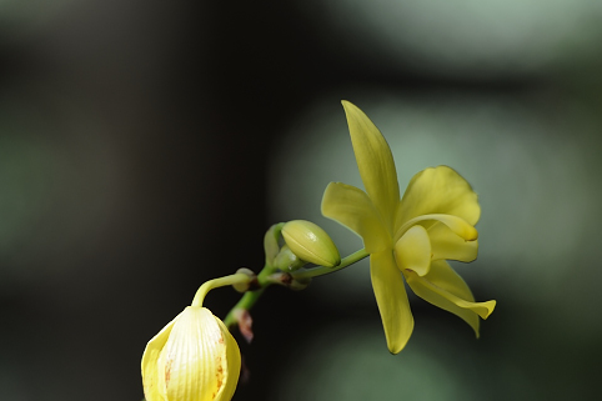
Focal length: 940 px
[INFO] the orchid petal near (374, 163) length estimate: 2.2 centimetres
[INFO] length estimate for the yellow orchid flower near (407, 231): 4.7 centimetres
